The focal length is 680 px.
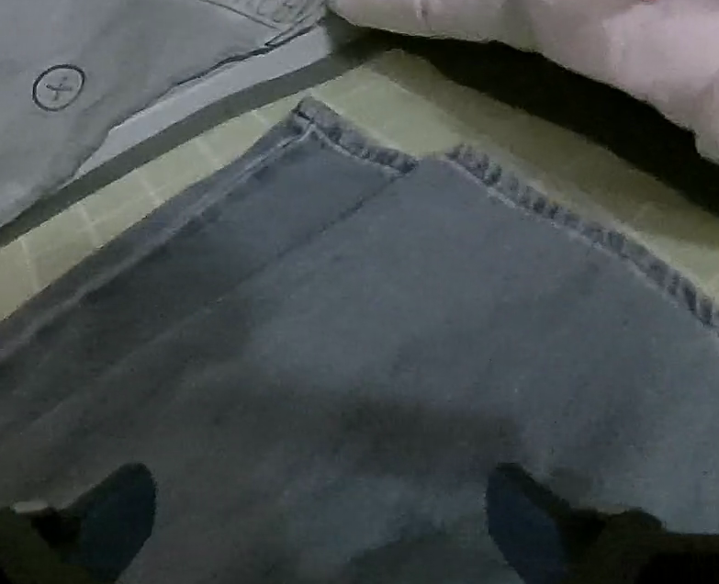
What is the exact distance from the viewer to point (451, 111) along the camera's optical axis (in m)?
0.349

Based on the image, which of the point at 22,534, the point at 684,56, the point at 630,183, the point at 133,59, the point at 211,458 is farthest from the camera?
the point at 133,59

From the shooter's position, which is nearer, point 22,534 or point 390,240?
point 22,534

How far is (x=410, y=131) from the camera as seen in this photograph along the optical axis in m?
0.343

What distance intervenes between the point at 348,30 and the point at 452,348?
259 mm

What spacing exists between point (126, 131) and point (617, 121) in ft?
0.856

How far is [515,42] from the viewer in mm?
279

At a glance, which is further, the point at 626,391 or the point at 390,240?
the point at 390,240

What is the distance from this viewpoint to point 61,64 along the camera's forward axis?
0.313m

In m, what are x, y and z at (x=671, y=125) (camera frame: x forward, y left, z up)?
(0.307, -0.154, 0.082)

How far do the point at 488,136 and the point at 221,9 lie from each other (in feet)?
0.518

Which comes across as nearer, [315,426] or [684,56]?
[684,56]

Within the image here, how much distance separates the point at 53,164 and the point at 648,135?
31.0 cm

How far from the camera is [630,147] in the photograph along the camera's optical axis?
0.990ft

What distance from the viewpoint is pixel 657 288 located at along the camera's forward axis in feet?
0.787

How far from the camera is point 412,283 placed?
0.266m

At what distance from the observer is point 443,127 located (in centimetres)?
34.0

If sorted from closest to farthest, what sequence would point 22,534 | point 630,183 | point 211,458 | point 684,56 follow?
point 22,534
point 684,56
point 211,458
point 630,183

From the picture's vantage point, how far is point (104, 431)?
0.774ft

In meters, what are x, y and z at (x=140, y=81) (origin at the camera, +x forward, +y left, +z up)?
(0.344, 0.117, 0.114)

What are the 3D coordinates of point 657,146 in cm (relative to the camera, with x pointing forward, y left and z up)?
(29.8, -14.1, 6.9)

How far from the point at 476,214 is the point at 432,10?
0.344 feet

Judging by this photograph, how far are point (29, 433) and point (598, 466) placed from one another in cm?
20.8
